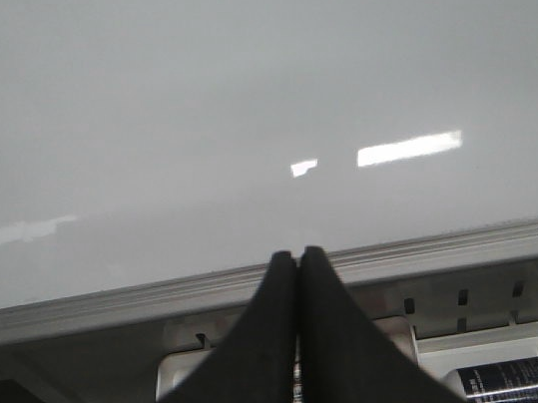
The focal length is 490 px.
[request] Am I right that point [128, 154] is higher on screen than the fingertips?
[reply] Yes.
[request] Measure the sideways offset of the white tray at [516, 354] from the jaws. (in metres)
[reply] 0.169 metres right.
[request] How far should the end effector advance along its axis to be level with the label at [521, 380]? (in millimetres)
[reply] 181 millimetres.
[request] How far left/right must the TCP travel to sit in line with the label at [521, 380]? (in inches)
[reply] 6.5 inches right.
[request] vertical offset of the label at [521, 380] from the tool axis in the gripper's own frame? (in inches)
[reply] 8.4 inches down.
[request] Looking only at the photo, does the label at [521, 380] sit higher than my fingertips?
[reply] No.
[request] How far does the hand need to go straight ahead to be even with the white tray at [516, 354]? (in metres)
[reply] 0.201 metres.
